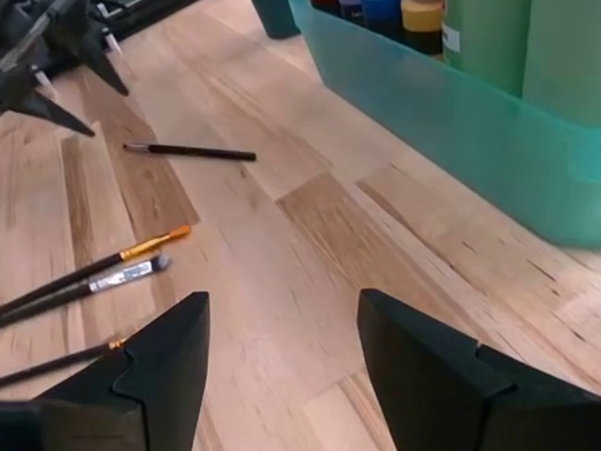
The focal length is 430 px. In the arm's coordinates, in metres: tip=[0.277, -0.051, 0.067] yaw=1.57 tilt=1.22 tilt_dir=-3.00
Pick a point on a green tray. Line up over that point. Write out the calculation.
Green tray: at (573, 177)
Where the gripper would land: (358, 431)
Gap right in the picture ≈ 0.095 m
Gap up in the picture ≈ 0.056 m
Picture right, in the arm's axes = (cos(yaw), sin(yaw)) = (cos(1.57), sin(1.57)) = (0.001, 1.000)
Picture up, in the arm's axes = (-sin(yaw), cos(yaw)) = (-1.000, 0.001)
Move = gap right · picture right + gap up · picture up = 0.095 · (0.001, 1.000) + 0.056 · (-1.000, 0.001) = (-0.056, 0.095) m
New position = tip + move = (0.277, -0.051) + (-0.056, 0.095) = (0.221, 0.044) m
Length of the move = √((-0.056)² + 0.095²) = 0.110 m
Lined up to begin with (within 0.02 m)? 0.110 ≥ 0.02, so no
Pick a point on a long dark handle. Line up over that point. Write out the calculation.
Long dark handle: at (78, 275)
Where the gripper would land: (358, 431)
Gap right in the picture ≈ -0.157 m
Gap up in the picture ≈ 0.117 m
Picture right, in the arm's axes = (cos(yaw), sin(yaw)) = (cos(1.57), sin(1.57)) = (0.001, 1.000)
Picture up, in the arm's axes = (-sin(yaw), cos(yaw)) = (-1.000, 0.001)
Move = gap right · picture right + gap up · picture up = -0.157 · (0.001, 1.000) + 0.117 · (-1.000, 0.001) = (-0.117, -0.157) m
New position = tip + move = (0.277, -0.051) + (-0.117, -0.157) = (0.160, -0.208) m
Length of the move = √((-0.117)² + (-0.157)²) = 0.196 m
Lined up to begin with (within 0.02 m)? 0.196 ≥ 0.02, so no
